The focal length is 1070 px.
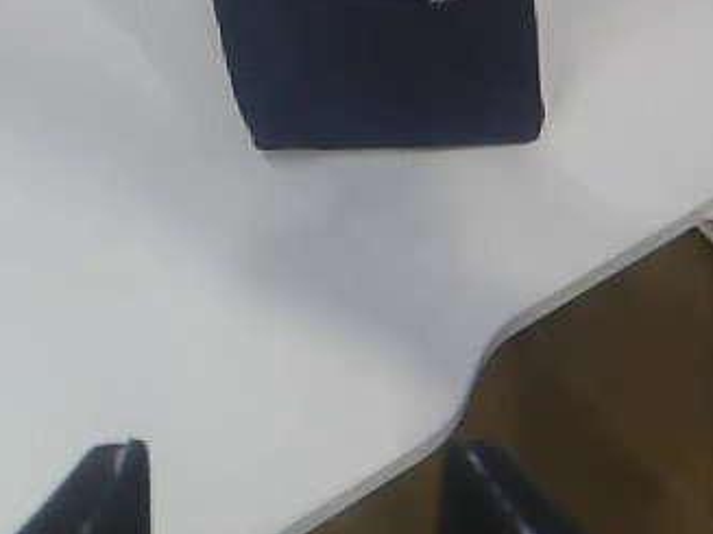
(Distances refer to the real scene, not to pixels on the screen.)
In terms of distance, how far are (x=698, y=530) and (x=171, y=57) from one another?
0.844 metres

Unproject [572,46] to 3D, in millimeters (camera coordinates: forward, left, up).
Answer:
(533, -105, 108)

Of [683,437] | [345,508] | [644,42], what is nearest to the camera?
[345,508]

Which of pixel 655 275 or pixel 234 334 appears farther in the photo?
pixel 655 275

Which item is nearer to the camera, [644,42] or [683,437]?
[644,42]

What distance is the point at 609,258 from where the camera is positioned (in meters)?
0.466

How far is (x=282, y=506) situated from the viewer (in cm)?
40.0

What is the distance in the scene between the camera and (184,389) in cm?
42.7

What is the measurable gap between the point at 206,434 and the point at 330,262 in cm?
9.4

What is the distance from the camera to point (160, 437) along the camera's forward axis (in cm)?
41.5

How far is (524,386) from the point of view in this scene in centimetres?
122.9

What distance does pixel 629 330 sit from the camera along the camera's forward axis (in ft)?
4.177

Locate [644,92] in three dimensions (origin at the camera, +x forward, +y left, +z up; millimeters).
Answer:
(517, -135, 82)

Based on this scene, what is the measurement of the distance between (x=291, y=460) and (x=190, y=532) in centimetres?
4.6

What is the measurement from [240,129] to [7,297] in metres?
0.134

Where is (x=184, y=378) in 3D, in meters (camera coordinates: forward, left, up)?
(0.429, 0.069, -0.045)

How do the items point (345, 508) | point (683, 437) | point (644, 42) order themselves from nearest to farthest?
point (345, 508), point (644, 42), point (683, 437)

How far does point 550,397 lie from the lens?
1221 millimetres

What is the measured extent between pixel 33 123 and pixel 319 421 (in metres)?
0.210

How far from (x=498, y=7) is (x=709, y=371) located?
0.878 metres

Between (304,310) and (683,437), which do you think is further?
(683,437)

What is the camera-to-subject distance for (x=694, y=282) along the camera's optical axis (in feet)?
4.298

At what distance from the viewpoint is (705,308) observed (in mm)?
1292
